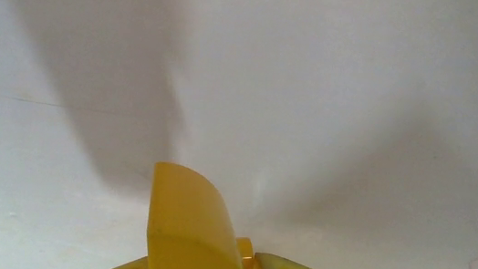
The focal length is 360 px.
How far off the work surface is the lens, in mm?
~100 mm.
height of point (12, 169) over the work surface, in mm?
~0 mm.
